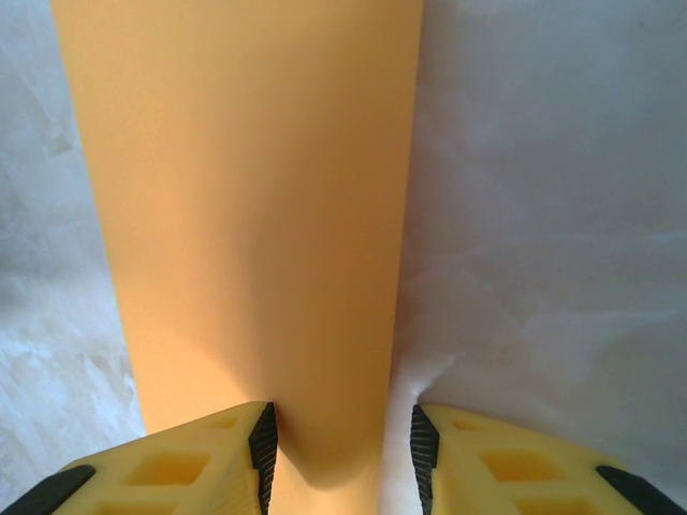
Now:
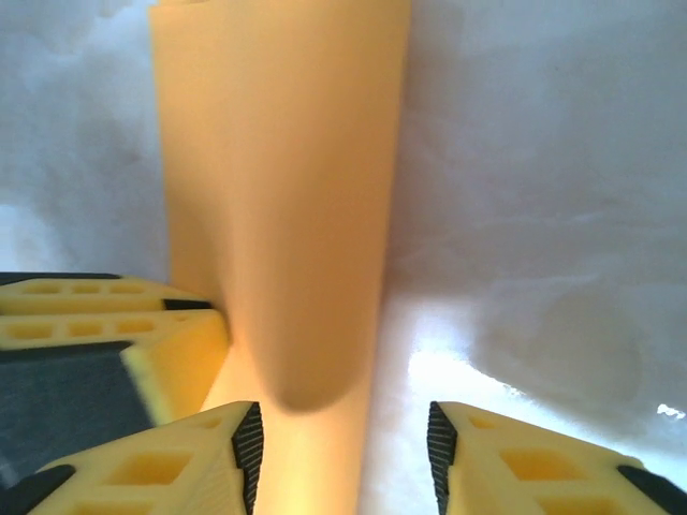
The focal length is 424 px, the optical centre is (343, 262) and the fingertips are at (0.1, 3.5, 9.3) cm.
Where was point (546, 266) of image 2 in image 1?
[604, 298]
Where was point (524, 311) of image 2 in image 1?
[569, 353]
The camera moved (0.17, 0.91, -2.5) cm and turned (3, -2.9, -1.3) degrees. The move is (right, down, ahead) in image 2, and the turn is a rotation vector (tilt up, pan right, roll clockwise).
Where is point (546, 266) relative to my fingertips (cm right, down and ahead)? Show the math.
Match in image 1: (604, 298)
Lens distortion: small
Without the rotation = (604, 298) rotated by (-3, 2.9, 1.3) degrees = (635, 328)
Shift in x = 635 − 546 = 89 px
Pixels from centre = 635 − 343 = 292 px
Depth = (focal length × move right − pixels from centre × move ahead) ÷ shift = (424 × 0.17 − 292 × (-2.5)) ÷ 89 = (72.08 − (-730)) ÷ 89 = 802.08 ÷ 89 = 9.0 cm
Right of the camera = (x − centre x) × depth ÷ focal length = (546 − 343) × 9.0 ÷ 424 = 4.3 cm
Down from the camera = (y − centre y) × depth ÷ focal length = (266 − 262) × 9.0 ÷ 424 = 0.1 cm
Offset = (right, down, depth) − fingertips = (4.3, 0.1, 9.0) − (0.1, 3.5, 9.3) = (4.2, -3.4, -0.3) cm
Between the fingers? no
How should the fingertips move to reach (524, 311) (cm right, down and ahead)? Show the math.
Match in image 1: (569, 353)
Lens distortion: small
Without the rotation = (569, 353) rotated by (-3, 2.9, 1.3) degrees = (598, 385)
Shift in x = 598 − 524 = 74 px
Pixels from centre = 598 − 343 = 255 px
Depth = (focal length × move right − pixels from centre × move ahead) ÷ shift = (424 × 0.17 − 255 × (-2.5)) ÷ 74 = (72.08 − (-637.5)) ÷ 74 = 709.58 ÷ 74 = 9.6 cm
Right of the camera = (x − centre x) × depth ÷ focal length = (524 − 343) × 9.6 ÷ 424 = 4.1 cm
Down from the camera = (y − centre y) × depth ÷ focal length = (311 − 262) × 9.6 ÷ 424 = 1.1 cm
Offset = (right, down, depth) − fingertips = (4.1, 1.1, 9.6) − (0.1, 3.5, 9.3) = (4.0, -2.4, 0.3) cm
Between the fingers? no
